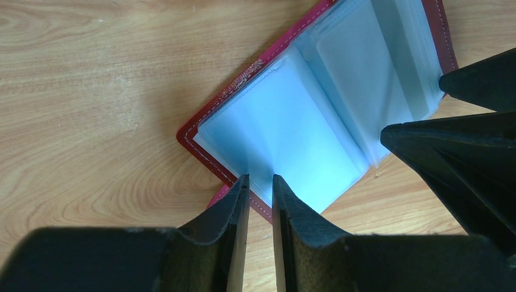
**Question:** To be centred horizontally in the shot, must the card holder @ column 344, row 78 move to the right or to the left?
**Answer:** Left.

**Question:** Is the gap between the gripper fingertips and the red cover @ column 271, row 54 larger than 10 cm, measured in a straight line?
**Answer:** No.

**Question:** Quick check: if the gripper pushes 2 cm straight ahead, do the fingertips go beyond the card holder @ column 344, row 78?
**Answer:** No.

